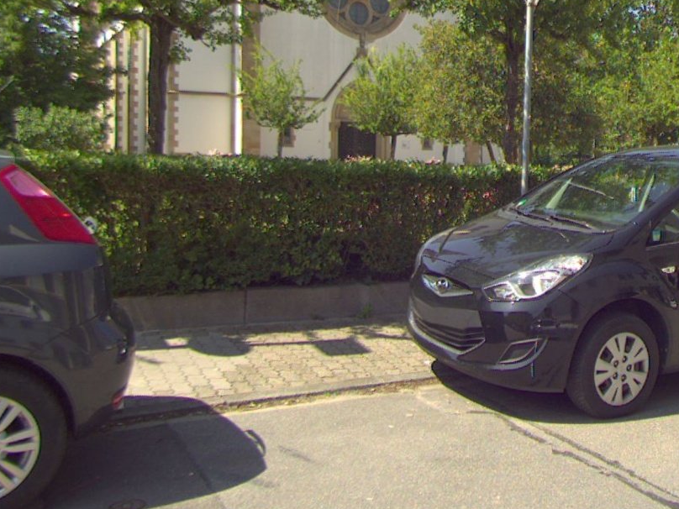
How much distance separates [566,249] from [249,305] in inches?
120

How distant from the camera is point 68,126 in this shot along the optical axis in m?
35.0

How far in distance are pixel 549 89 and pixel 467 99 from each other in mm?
2033

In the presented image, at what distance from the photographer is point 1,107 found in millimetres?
38490

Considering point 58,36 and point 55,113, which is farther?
point 58,36

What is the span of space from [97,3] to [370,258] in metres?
3.10

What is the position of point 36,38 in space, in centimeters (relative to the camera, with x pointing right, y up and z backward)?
(-1377, 979, -4139)

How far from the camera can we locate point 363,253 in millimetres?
7529

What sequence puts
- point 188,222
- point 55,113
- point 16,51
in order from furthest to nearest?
point 16,51, point 55,113, point 188,222

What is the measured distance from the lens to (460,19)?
8687mm

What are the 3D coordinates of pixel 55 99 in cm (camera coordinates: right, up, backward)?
(-1231, 670, -3954)

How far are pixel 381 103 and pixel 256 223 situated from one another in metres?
23.8

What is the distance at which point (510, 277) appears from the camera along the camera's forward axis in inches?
184

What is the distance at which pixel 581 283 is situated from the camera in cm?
467

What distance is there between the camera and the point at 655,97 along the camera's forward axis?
76.6ft

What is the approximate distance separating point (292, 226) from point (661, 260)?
10.5 feet

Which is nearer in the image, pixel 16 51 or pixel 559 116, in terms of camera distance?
pixel 559 116

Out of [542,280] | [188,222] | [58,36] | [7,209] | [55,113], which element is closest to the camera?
[7,209]

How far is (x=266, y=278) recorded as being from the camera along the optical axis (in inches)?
281

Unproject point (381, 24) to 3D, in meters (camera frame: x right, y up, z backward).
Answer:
(1.99, 10.57, -39.42)

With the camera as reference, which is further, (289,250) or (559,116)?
(559,116)

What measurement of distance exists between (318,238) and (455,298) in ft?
7.79

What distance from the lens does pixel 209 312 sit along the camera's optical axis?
6.85m
